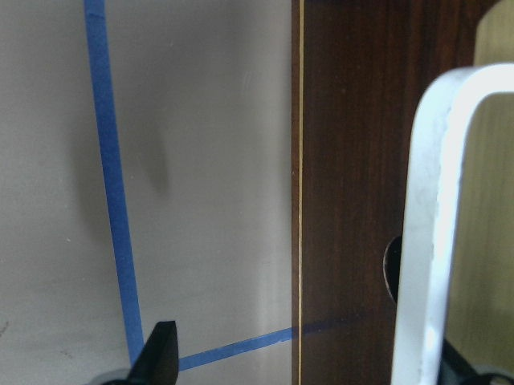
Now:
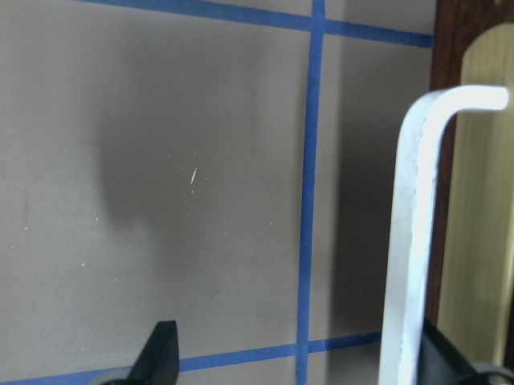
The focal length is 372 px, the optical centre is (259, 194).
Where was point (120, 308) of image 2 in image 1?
out of view
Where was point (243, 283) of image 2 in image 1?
[45, 314]
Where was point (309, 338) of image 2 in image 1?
hidden
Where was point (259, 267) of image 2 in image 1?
[65, 293]
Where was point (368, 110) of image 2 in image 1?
[188, 83]
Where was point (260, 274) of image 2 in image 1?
[68, 301]
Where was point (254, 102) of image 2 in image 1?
[14, 84]
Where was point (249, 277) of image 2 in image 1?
[52, 306]
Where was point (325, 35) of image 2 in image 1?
out of view
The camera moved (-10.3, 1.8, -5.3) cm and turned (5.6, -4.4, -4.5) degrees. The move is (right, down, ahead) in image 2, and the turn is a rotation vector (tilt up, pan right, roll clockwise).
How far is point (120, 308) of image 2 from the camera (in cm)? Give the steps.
In image 1: out of view, so can't triangulate
Depth: about 24.7 cm
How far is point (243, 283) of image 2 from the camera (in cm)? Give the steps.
In image 1: (45, 314)
Lens distortion: small
Without the rotation = (45, 314) rotated by (-5.6, 4.4, 4.5) degrees = (65, 333)
Disparity in x = 65 - 243 = -178 px
Pixels from centre = 65 - 259 = -194 px
Depth = (focal length * move right - pixels from centre * move ahead) / disparity = (372 * (-10.3) - (-194) * (-5.3)) / (-178) = (-3831.6 - 1028.2) / (-178) = -4859.8 / (-178) = 27.3 cm
